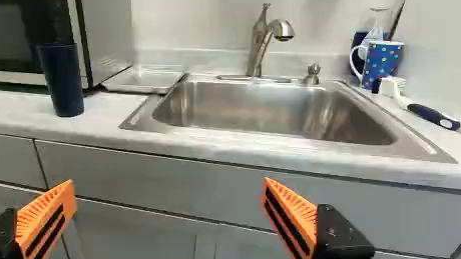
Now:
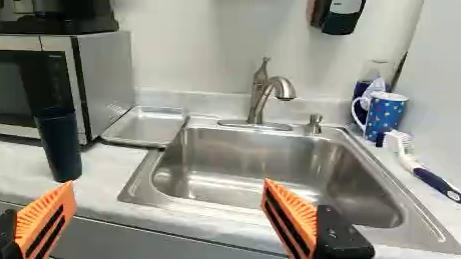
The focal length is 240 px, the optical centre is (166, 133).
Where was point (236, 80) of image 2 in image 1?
[234, 34]
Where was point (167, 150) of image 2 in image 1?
[167, 96]
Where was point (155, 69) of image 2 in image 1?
[155, 26]
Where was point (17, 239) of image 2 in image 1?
on the gripper
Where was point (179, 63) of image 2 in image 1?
[179, 19]
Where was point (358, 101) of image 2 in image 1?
[356, 50]
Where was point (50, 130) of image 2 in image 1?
[50, 61]
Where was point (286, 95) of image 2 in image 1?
[285, 34]
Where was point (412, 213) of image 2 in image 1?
[405, 137]
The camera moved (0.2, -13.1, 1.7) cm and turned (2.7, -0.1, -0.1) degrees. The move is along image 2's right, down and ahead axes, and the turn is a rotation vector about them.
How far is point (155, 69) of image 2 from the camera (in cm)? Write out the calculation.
Match in image 1: (155, 26)
Lens distortion: small
With the camera's turn undone = (155, 26) rotated by (-2.7, 0.1, 0.1) degrees = (156, 39)
Parallax in y = 39 - 69 = -30 px
Pixels from centre = 39 - 133 = -94 px
Depth = (focal length * move down - pixels from centre * move ahead) / parallax = (240 * (-13.1) - (-94) * 1.7) / (-30) = (-3144 - (-159.8)) / (-30) = -2984.2 / (-30) = 99.5 cm
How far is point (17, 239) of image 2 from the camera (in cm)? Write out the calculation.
Match in image 1: it moves with the camera, so can't triangulate
Estimated depth ≈ 12.0 cm
